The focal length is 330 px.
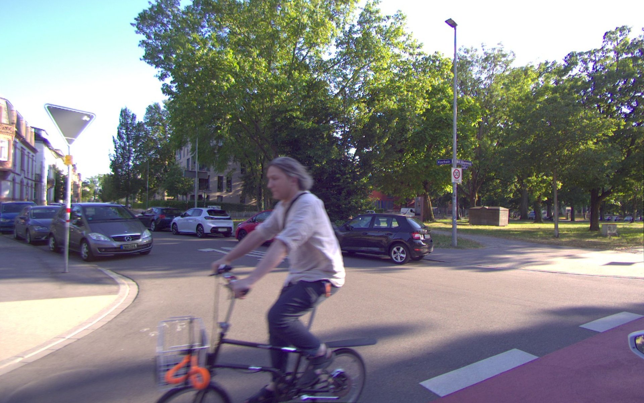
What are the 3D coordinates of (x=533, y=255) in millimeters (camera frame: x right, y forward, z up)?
(7023, 11113, -1659)

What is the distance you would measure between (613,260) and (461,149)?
49.9ft

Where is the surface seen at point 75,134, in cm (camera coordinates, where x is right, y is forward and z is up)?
(-557, 739, 150)

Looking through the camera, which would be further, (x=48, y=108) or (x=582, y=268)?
(x=582, y=268)

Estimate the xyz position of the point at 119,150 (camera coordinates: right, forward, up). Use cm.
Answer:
(-2652, 4284, 661)

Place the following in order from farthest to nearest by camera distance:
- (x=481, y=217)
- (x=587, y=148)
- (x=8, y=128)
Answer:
(x=8, y=128), (x=481, y=217), (x=587, y=148)

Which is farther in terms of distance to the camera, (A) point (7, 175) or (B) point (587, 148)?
(A) point (7, 175)

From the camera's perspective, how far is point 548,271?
28.1 feet

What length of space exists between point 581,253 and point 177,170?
145 feet

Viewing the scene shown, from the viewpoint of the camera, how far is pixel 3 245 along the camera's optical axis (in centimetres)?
1030

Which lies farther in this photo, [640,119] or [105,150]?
[105,150]

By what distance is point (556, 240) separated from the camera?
1511cm

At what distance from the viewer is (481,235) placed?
52.2 ft

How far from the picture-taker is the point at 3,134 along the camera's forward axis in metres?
34.9

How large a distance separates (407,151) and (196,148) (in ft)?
62.0

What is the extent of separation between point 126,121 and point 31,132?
62.7ft

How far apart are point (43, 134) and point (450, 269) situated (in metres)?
81.7

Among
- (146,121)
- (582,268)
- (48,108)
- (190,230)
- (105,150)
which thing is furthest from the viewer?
(146,121)

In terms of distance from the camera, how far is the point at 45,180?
63027 millimetres

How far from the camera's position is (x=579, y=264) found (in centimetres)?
968

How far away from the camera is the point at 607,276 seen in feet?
27.0

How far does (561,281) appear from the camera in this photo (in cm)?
716

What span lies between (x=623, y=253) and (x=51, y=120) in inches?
696
